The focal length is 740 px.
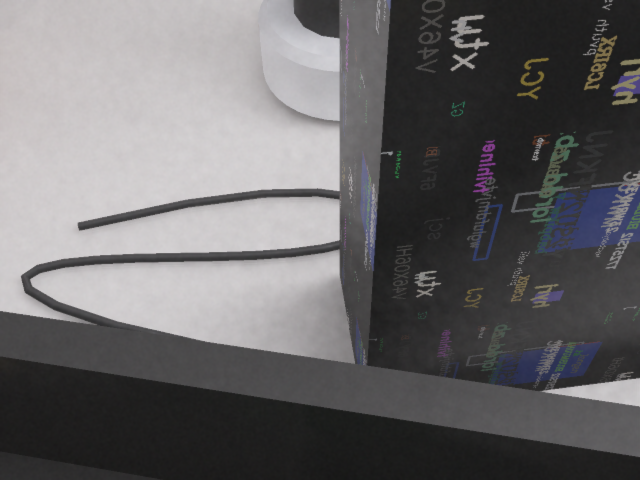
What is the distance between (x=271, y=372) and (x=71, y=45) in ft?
0.827

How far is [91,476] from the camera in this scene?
0.754 feet

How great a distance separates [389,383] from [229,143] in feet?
0.578

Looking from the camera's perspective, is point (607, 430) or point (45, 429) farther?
point (45, 429)

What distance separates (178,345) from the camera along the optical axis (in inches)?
6.89

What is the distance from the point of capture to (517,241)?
17.5 cm

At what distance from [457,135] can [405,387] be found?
5.9cm

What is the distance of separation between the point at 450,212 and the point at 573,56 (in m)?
0.044

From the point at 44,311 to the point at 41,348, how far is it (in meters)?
0.100

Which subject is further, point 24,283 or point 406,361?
point 24,283

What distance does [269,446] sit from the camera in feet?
0.623

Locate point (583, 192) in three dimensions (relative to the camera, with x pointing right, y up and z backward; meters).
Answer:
(0.058, 0.010, -0.163)

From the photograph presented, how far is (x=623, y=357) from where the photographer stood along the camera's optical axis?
0.766 feet

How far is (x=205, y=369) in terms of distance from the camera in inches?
6.73

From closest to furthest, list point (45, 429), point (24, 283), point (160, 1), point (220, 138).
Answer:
1. point (45, 429)
2. point (24, 283)
3. point (220, 138)
4. point (160, 1)

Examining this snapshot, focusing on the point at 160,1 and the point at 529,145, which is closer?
the point at 529,145

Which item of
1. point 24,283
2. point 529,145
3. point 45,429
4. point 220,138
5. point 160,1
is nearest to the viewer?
point 529,145

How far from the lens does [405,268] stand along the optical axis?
0.178 meters

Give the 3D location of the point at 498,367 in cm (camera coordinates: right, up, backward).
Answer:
(5.5, -3.9, -22.8)

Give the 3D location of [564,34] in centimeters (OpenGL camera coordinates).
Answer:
(4.2, 3.5, -12.7)

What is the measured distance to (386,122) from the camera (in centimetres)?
13.8

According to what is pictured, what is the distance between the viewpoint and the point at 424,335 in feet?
0.674

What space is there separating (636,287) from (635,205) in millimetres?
39
